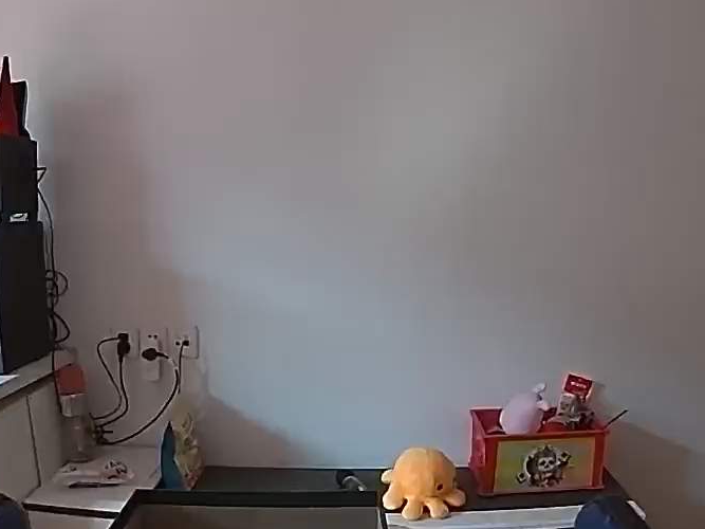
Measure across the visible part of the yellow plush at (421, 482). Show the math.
Real span ≈ 16.0 cm
Endpoints: (387, 484), (456, 481)
Apparent span = sqrt((456 - 387)^2 + (484 - 481)^2) = 69 px
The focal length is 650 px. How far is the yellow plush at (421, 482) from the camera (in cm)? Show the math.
Depth = focal length * real span / apparent span = 650 * 16.0 / 69 = 150.7 cm
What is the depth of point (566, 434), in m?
1.48
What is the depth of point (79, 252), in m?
1.75
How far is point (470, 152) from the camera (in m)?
1.63
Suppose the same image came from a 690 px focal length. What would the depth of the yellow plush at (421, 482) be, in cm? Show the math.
Depth = focal length * real span / apparent span = 690 * 16.0 / 69 = 160.0 cm
